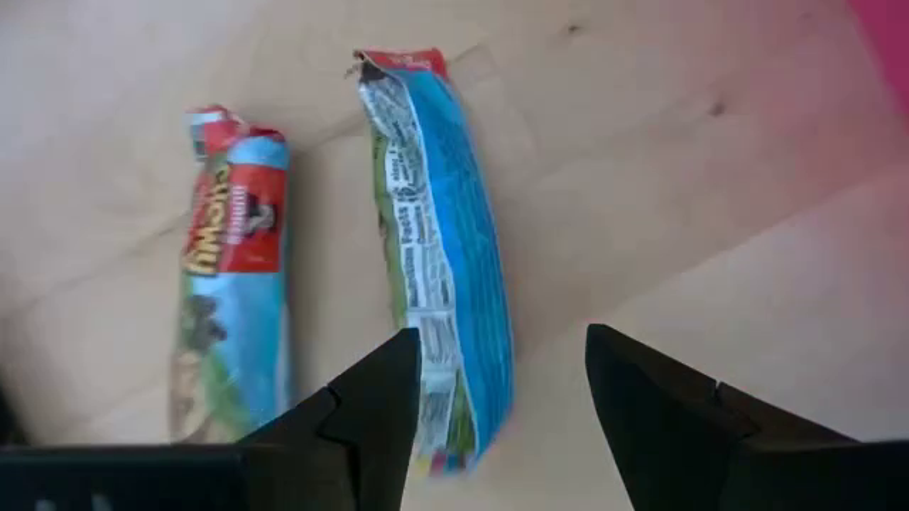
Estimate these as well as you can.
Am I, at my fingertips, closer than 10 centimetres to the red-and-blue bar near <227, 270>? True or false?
True.
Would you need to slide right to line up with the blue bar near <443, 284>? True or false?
False.
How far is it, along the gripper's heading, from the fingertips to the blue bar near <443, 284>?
1.5 centimetres.
